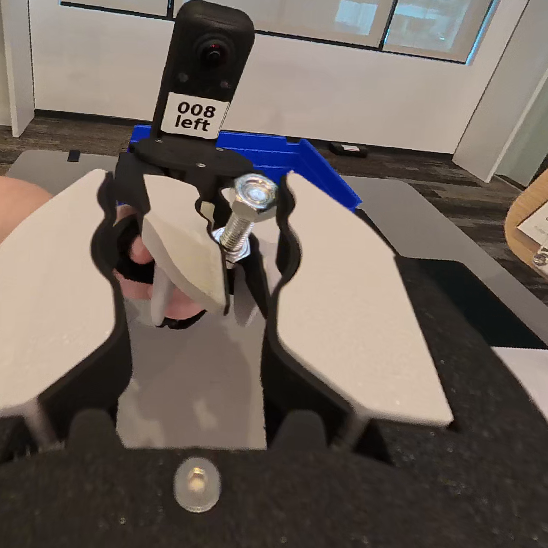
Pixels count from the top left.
Question: I want to know how far point (250,29) is from the camera. In mm, please.
Answer: Approximately 201 millimetres.

Question: What distance is point (383,256) from the camera at, in mm?
Answer: 98 millimetres.

Question: From where this photo was taken, how far away is point (297,97), in mm?
Answer: 2904 millimetres, roughly.

Question: Of point (258,434) and point (496,366), which lies nearer to the camera?
Answer: Should be point (496,366).

Question: Distance, point (250,29) to point (16,375), in mm?
Answer: Roughly 207 millimetres in a straight line.

Question: Report the depth value at point (452,503). In mm, please.
Answer: Maybe 62 millimetres.

Question: If you stretched a string from point (383,256) straight to point (452,503), how long would it be, in mm?
Answer: They're about 49 millimetres apart.

